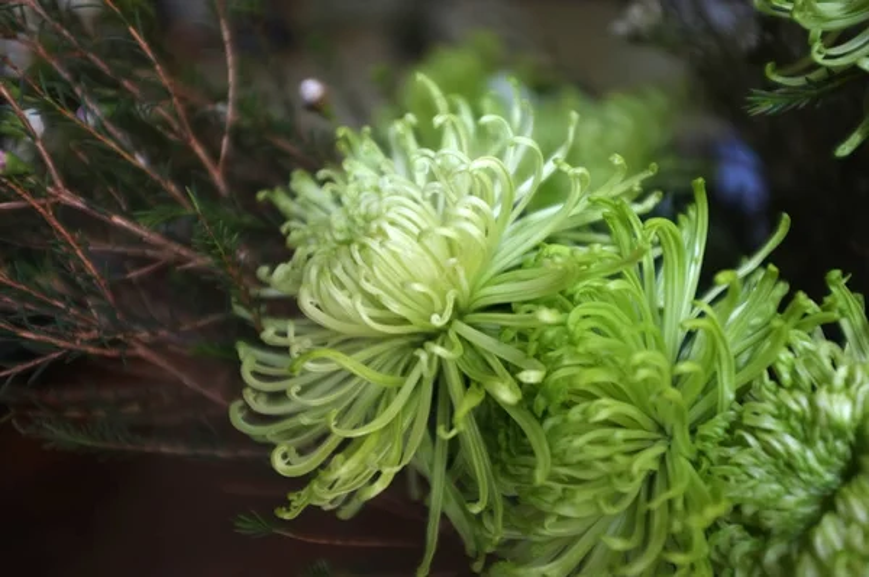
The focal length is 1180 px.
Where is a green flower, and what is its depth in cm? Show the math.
Location: (414, 308)
Edge pixels: (293, 516), (519, 103)
Span in the image = sqrt((519 - 293)^2 + (516 - 103)^2) = 471 px
Real span ≈ 11.5 cm
Distance = focal length * real span / span in the image = 1180 * 11.5 / 471 = 28.8 cm
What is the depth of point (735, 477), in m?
0.265
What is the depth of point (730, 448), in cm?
26.9
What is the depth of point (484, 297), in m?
0.286
